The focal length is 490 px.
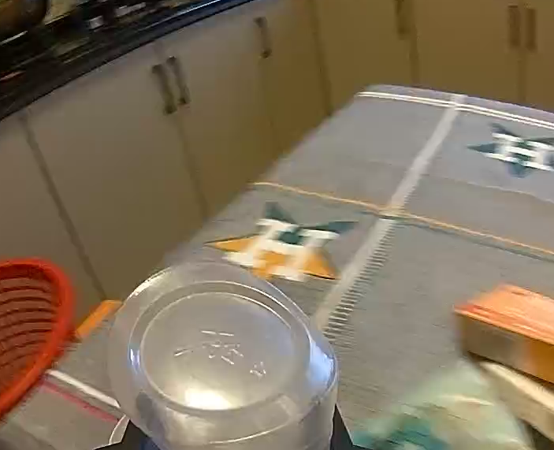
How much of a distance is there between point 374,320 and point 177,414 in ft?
0.69

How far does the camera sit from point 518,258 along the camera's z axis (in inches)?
12.41

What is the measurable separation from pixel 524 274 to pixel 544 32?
1.27 m

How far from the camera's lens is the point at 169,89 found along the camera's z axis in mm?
1120

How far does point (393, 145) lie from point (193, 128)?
0.84m

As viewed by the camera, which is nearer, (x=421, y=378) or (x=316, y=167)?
(x=421, y=378)

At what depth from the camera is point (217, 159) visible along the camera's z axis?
1335 mm

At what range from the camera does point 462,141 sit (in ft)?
1.52

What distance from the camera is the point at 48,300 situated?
390 millimetres

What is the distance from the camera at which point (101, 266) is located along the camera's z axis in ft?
3.43

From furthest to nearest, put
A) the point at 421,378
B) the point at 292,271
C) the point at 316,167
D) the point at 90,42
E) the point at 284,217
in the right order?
the point at 90,42
the point at 316,167
the point at 284,217
the point at 292,271
the point at 421,378

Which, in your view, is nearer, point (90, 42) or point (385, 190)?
point (385, 190)

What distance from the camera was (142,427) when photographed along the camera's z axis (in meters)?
0.09

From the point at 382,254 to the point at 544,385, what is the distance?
0.16 metres

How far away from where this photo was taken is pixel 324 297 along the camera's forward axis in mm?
308

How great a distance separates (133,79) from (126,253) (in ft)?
1.34

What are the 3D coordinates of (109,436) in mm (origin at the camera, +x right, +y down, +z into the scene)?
(-90, 114, 232)

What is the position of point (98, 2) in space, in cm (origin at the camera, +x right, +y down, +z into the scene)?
(-51.0, -67.7, 126.2)

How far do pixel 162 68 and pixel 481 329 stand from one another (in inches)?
40.32

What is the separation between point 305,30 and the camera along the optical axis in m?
1.57

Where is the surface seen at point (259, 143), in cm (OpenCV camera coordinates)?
(-5.1, -25.1, 148.2)

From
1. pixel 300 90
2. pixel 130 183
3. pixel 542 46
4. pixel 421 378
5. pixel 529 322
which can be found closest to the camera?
pixel 529 322

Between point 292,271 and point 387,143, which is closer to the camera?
point 292,271
